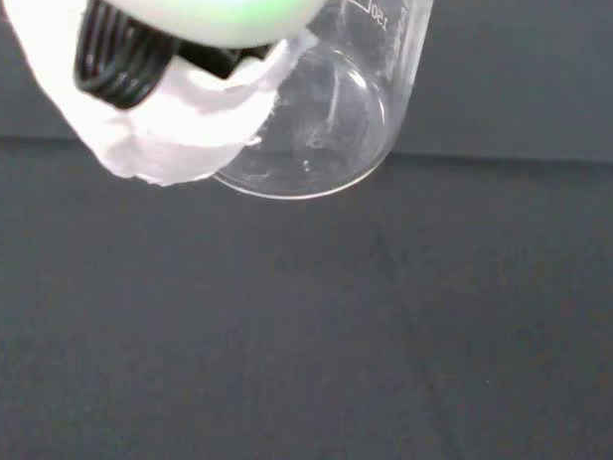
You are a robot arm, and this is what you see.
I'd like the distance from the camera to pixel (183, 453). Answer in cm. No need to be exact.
25
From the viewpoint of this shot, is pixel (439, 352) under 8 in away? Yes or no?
no
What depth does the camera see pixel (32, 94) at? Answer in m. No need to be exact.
0.38
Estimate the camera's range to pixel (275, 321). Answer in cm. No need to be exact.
31
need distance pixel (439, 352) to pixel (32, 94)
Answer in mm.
285
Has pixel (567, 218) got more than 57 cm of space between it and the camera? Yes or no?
no
